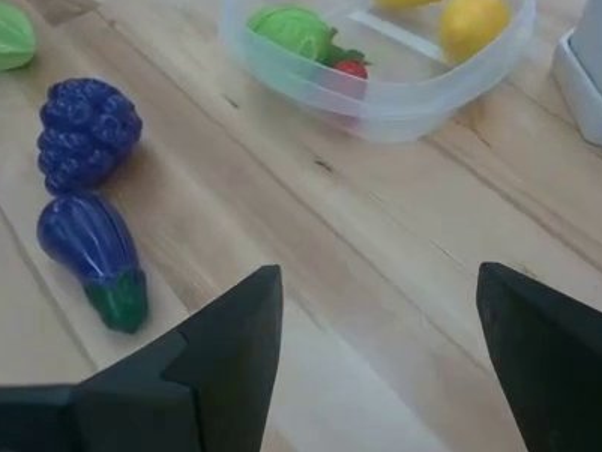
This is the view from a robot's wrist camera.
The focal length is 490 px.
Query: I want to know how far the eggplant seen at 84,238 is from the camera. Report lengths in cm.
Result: 21.6
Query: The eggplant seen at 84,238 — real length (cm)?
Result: 7.0
